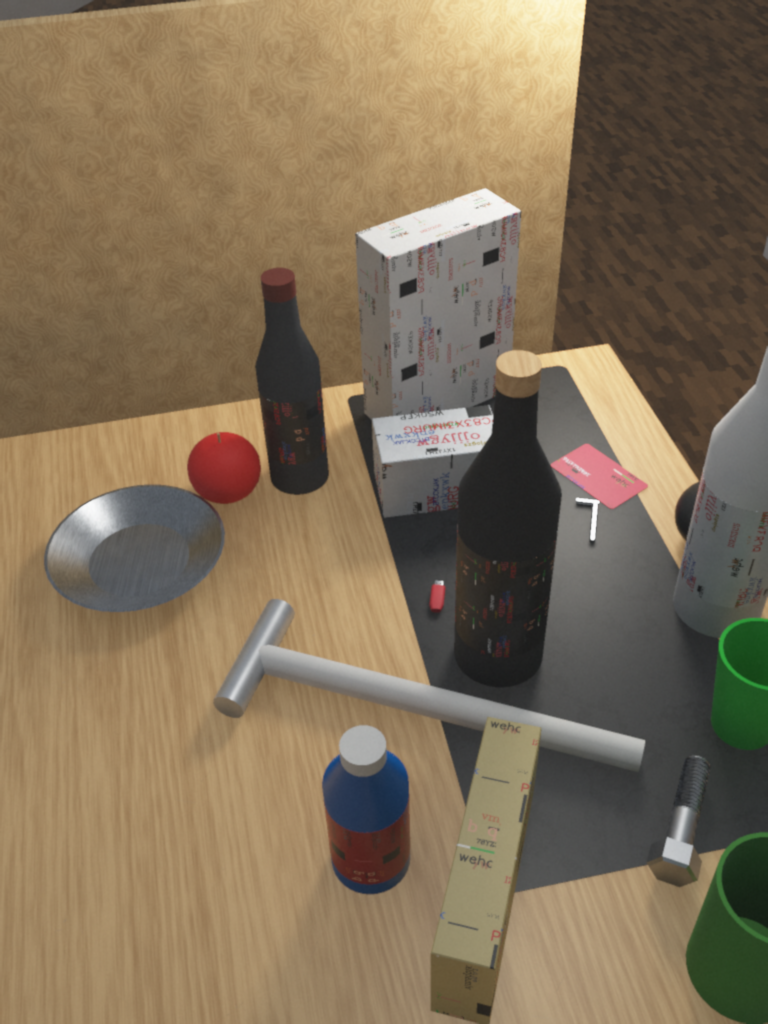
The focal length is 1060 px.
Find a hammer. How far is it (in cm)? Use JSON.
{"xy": [401, 694], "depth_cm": 85.2}
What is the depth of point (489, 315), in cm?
108.7
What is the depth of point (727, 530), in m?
0.834
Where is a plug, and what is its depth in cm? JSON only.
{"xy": [437, 596], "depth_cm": 94.8}
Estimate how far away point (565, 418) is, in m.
1.138
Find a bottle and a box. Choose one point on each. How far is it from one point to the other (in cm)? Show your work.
Bottle: pixel (506, 537), depth ≈ 76.2 cm
Box: pixel (484, 873), depth ≈ 67.1 cm
Gap in the image plane ≈ 21.2 cm
Depth gap = 76.2 - 67.1 = 9.1 cm
Straight-line distance = √(gap in the image plane² + depth gap²) = √(21.2² + 9.1²) = 23.1 cm
